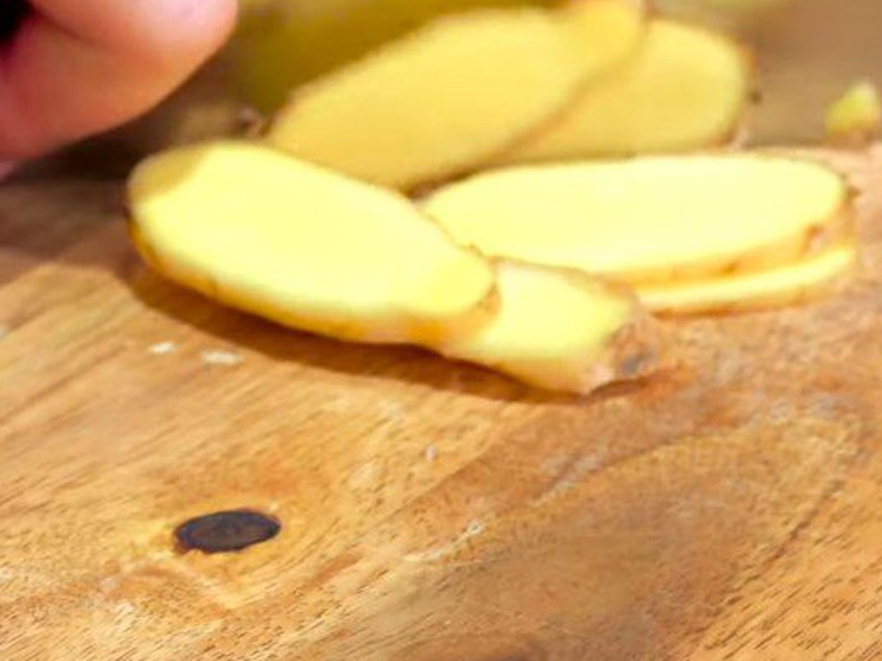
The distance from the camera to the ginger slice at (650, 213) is 0.428 m.
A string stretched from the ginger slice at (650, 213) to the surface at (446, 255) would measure 0.030 m.
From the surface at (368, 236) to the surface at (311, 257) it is 0.007 m.
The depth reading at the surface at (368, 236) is 0.414 m.
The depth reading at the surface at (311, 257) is 0.414 m.
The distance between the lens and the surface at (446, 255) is 0.411 m.
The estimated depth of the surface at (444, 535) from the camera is 0.391 m.
